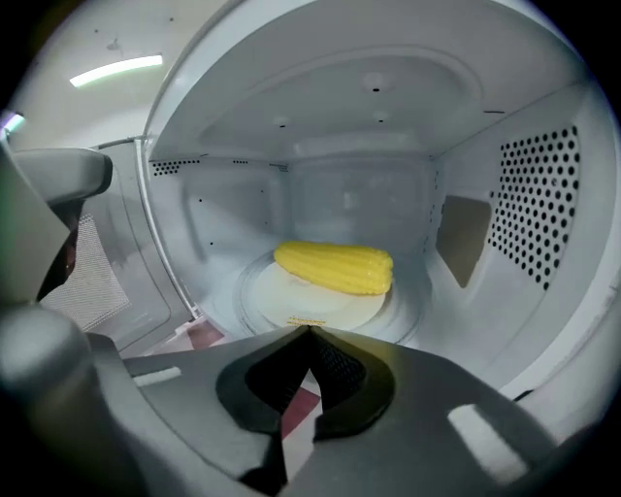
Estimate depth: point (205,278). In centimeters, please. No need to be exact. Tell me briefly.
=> Close to 18 cm.
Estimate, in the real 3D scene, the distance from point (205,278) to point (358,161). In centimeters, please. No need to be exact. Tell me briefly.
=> About 30 cm.
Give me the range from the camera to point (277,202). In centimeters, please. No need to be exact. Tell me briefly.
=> Close to 30 cm.
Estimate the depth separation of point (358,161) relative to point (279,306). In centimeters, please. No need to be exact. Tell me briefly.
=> Roughly 6 cm farther from the camera.
